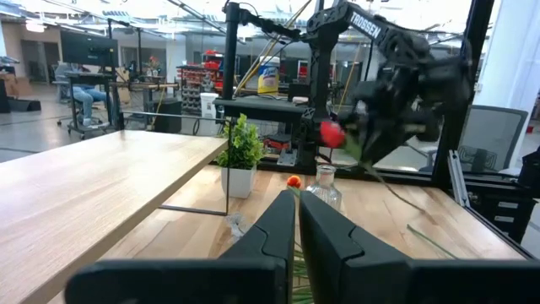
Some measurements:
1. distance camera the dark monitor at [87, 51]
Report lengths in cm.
334.7 cm, roughly.
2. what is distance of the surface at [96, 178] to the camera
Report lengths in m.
The camera is 0.293 m from the surface at [96, 178].
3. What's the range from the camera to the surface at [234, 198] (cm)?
It's roughly 61.7 cm from the lens.
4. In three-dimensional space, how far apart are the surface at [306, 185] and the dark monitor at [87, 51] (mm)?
About 3805 mm apart.
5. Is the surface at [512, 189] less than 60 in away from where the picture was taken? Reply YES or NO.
YES
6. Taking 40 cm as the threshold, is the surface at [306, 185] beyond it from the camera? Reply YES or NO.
YES
